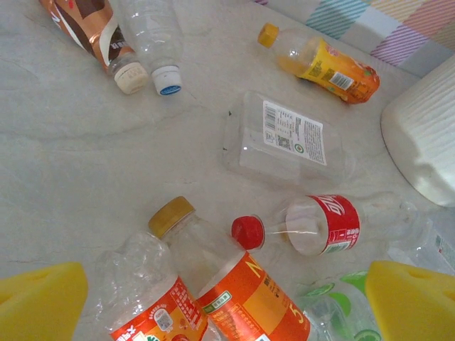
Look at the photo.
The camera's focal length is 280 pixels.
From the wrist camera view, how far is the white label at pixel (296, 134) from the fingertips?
The gap from the gripper tips to the white label at pixel (296, 134) is around 24.9 centimeters.
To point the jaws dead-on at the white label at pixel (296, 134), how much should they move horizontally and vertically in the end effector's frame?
To center the white label at pixel (296, 134) on the tool axis, the gripper moves 8.2 centimeters to the right and 2.9 centimeters down.
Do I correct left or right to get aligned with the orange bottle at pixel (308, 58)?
The orange bottle at pixel (308, 58) is positioned to the gripper's right.
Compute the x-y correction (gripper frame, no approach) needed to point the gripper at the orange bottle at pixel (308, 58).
To center the orange bottle at pixel (308, 58) on the tool axis, the gripper moves 12.5 centimeters to the right and 4.3 centimeters up.
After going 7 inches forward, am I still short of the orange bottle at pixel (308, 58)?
yes
